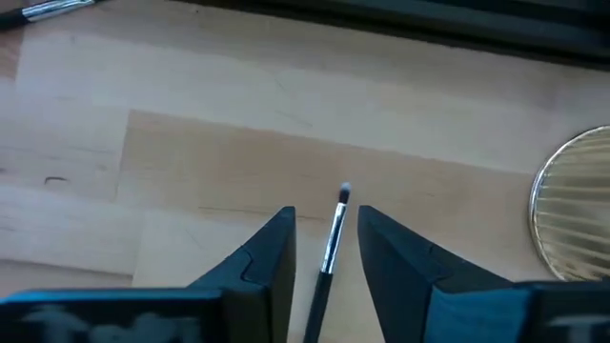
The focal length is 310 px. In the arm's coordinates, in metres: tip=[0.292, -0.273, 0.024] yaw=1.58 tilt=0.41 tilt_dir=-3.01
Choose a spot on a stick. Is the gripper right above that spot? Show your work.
Stick: pixel (335, 233)
Spot straight below the gripper: (331, 214)
Error right in the picture: about 0.002 m
Error up in the picture: about -0.008 m
Picture right, in the arm's axes = (cos(yaw), sin(yaw)) = (cos(1.58), sin(1.58)) = (-0.009, 1.000)
Picture up, in the arm's axes = (-sin(yaw), cos(yaw)) = (-1.000, -0.009)
Move = error right * picture right + error up * picture up = 0.002 * (-0.009, 1.000) + (-0.008) * (-1.000, -0.009) = (0.008, 0.002) m
Target = tip + move = (0.292, -0.273) + (0.008, 0.002) = (0.300, -0.271) m
Length of the move = sqrt(0.008^2 + 0.002^2) = 0.008 m
Lined up (within 0.02 m)? 0.008 < 0.02, so yes
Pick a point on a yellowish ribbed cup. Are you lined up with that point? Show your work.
Yellowish ribbed cup: pixel (571, 205)
Spot straight below the gripper: (331, 214)
Error right in the picture: about 0.096 m
Error up in the picture: about 0.004 m
Picture right, in the arm's axes = (cos(yaw), sin(yaw)) = (cos(1.58), sin(1.58)) = (-0.009, 1.000)
Picture up, in the arm's axes = (-sin(yaw), cos(yaw)) = (-1.000, -0.009)
Move = error right * picture right + error up * picture up = 0.096 * (-0.009, 1.000) + 0.004 * (-1.000, -0.009) = (-0.005, 0.096) m
Target = tip + move = (0.292, -0.273) + (-0.005, 0.096) = (0.287, -0.177) m
Length of the move = sqrt((-0.005)^2 + 0.096^2) = 0.096 m
Lined up (within 0.02 m)? 0.096 >= 0.02, so no
